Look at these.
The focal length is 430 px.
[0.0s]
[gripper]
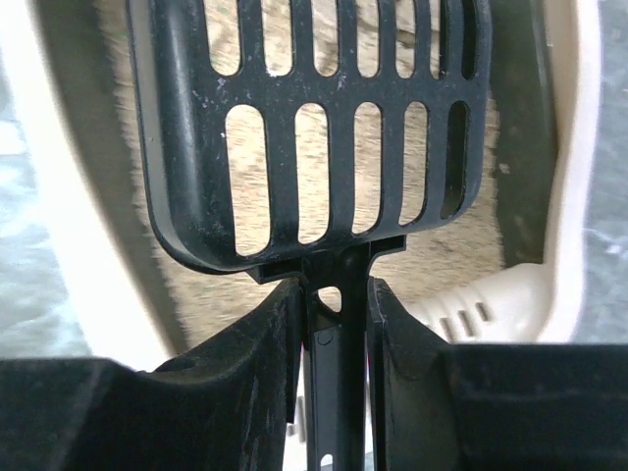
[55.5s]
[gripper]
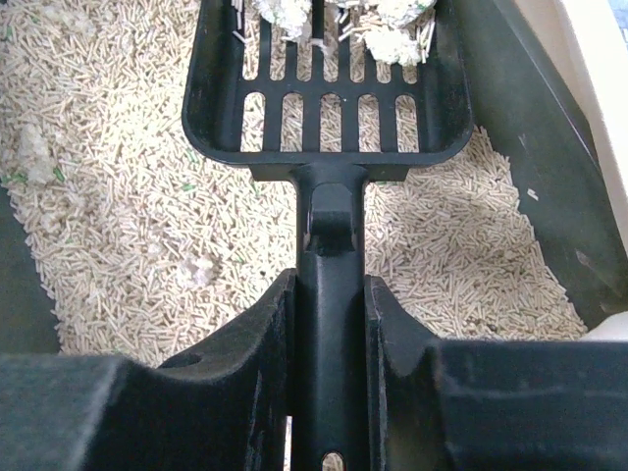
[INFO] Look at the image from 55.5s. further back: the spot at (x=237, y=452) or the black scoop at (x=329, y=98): the black scoop at (x=329, y=98)
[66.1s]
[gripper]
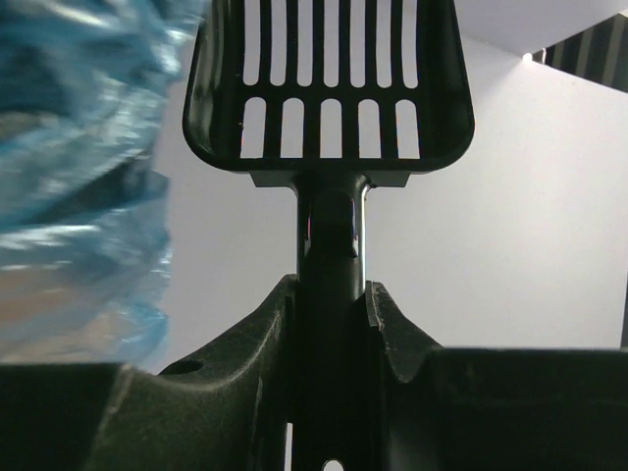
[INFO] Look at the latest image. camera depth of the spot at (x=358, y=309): 12.3 centimetres
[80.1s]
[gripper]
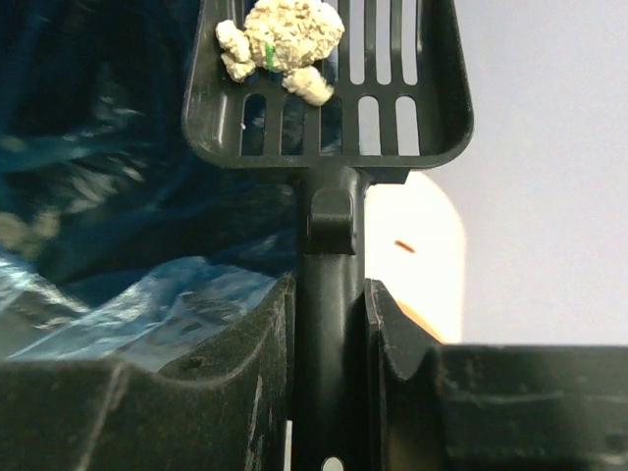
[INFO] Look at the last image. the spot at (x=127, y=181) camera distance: 39.2 centimetres
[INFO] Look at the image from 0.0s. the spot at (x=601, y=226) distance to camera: 32.6 centimetres
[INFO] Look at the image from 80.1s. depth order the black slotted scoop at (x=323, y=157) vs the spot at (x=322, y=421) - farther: the black slotted scoop at (x=323, y=157)
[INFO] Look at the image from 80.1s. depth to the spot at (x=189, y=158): 34.5 centimetres
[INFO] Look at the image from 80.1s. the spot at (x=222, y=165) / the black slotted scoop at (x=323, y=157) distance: 3.3 centimetres
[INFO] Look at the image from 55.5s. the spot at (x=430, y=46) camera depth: 17.4 centimetres
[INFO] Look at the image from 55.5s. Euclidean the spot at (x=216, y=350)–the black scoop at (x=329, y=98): 12.4 centimetres
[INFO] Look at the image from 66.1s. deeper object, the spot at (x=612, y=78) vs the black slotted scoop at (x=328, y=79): the spot at (x=612, y=78)
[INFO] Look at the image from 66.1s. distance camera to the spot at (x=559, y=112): 80.6 centimetres
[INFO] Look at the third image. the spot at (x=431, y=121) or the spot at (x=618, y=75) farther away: the spot at (x=618, y=75)
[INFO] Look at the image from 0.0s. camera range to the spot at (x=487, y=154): 28.6 centimetres
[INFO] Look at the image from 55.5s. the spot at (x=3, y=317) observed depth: 18.9 centimetres
